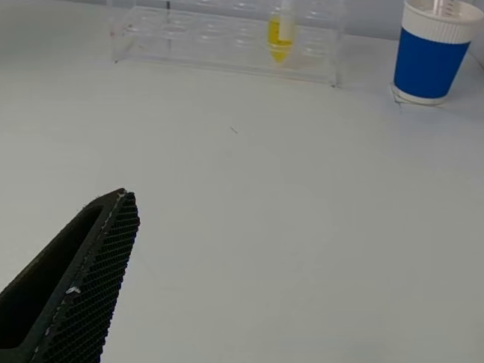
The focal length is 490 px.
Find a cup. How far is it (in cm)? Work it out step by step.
Position in the image: (437, 37)
Edges: (430, 104), (443, 16)
Span in pixels = √((443 − 430)² + (104 − 16)²) = 89 px
Actual span ≈ 8.8 cm
Distance = focal length × actual span / span in pixels = 490 × 8.8 / 89 = 48.4 cm
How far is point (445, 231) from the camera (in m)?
0.348
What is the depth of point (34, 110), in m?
0.411
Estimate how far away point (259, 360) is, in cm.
24.8
